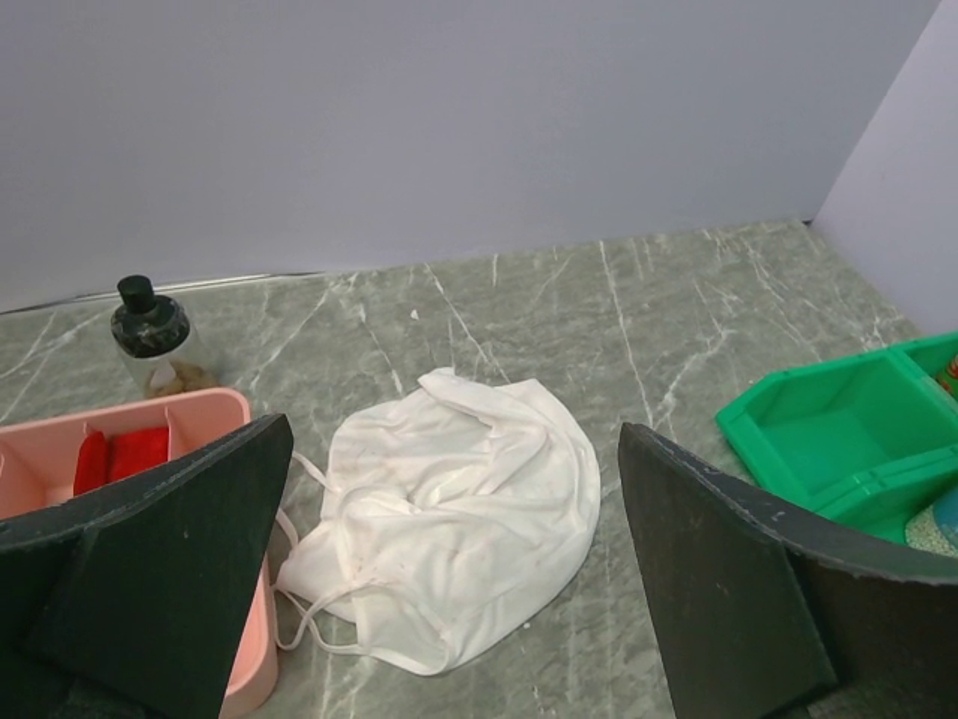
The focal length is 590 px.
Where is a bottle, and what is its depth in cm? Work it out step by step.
Position in the image: (168, 360)
Opposite edges: (122, 360), (188, 321)
Apparent size = √((188 - 122)² + (360 - 321)²) = 77 px
Physical size ≈ 6.2 cm
Depth = focal length × physical size / apparent size = 590 × 6.2 / 77 = 47.5 cm
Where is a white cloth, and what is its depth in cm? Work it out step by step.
Position in the image: (460, 502)
Opposite edges: (416, 672), (466, 381)
Apparent size = √((466 - 416)² + (672 - 381)²) = 295 px
Physical size ≈ 25.5 cm
Depth = focal length × physical size / apparent size = 590 × 25.5 / 295 = 51.0 cm
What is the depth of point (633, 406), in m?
0.603
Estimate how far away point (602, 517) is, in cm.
51.6
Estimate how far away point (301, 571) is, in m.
0.444
